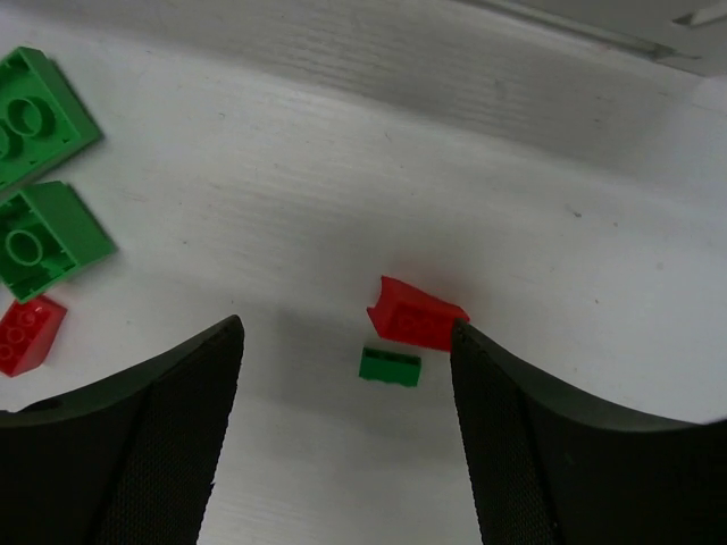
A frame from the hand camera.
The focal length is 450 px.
Q1. In a horizontally mirrored copy of this shot, the green lego located at [51, 237] sits on which side of the small green brick located at [382, 366], right or left?
A1. right

Q2. If you subtract the horizontal image position of the green lego located at [51, 237] from that of the red lego located at [410, 317], measured from the left edge, is the result positive?
A2. yes

